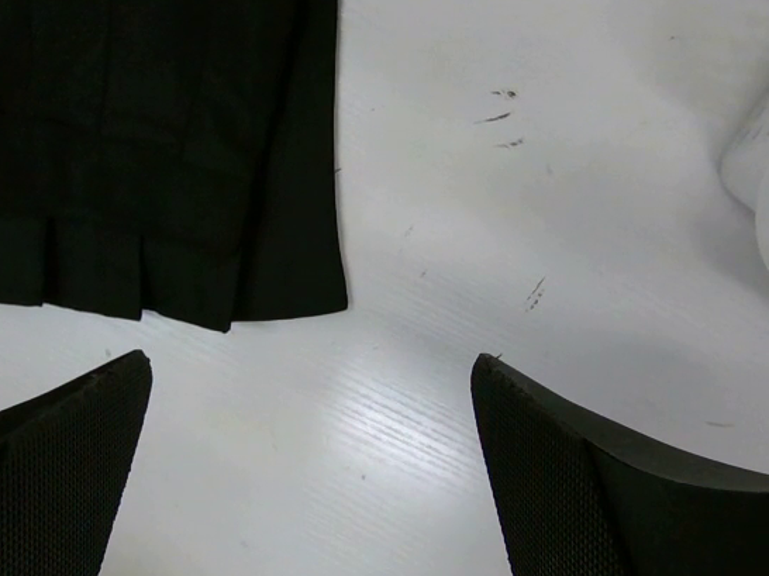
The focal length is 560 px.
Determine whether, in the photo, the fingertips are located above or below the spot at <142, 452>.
Above.
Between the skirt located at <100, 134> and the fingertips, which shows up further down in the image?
The fingertips.
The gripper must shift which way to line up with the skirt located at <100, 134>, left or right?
Left.
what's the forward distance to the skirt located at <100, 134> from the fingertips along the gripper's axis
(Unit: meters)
0.146 meters.
